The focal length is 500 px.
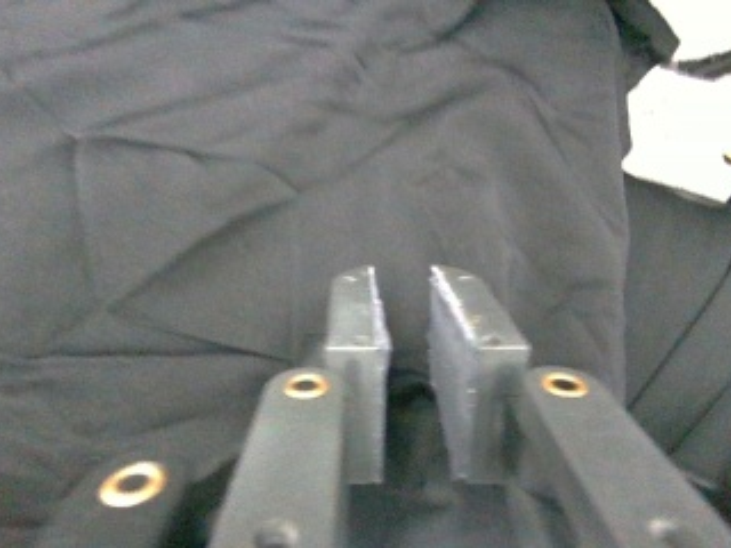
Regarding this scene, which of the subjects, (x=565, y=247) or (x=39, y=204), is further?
(x=565, y=247)

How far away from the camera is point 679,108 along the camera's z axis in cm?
110.9

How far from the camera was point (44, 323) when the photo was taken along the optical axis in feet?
0.34

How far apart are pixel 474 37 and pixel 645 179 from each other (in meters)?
0.12

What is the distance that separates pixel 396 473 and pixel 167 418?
0.155ft

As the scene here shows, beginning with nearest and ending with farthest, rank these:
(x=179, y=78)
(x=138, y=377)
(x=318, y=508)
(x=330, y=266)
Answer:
(x=318, y=508), (x=138, y=377), (x=330, y=266), (x=179, y=78)

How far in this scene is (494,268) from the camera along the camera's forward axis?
13.0cm

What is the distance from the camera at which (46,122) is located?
0.14 metres

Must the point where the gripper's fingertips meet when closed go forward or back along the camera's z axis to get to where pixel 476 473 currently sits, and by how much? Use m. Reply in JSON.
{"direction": "back", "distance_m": 0.032}

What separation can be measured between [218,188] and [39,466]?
7.4 centimetres

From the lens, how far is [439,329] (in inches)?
3.99

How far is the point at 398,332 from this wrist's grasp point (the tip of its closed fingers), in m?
0.008

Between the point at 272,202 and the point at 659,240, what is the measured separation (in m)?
0.16

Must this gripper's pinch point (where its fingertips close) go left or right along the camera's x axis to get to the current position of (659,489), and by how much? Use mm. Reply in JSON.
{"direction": "right", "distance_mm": 23}

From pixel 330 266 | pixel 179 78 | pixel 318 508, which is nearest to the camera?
pixel 318 508

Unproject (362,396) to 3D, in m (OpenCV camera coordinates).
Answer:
(-0.001, 0.019, 0.078)

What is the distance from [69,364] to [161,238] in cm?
3.4

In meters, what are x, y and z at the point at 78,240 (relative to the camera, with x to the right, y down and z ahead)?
(-0.067, -0.008, 0.115)

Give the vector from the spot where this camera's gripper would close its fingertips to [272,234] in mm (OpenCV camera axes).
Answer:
(-33, -18, 16)

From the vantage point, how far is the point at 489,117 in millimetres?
163

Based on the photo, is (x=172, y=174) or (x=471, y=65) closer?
(x=172, y=174)

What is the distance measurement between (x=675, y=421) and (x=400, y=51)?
160 mm

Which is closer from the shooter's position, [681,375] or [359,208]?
[359,208]

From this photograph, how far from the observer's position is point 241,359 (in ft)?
0.35

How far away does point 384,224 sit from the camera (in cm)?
13.7

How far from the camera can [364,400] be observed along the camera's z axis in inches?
3.07

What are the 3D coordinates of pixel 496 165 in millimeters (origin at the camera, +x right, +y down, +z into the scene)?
(40, -33, 153)
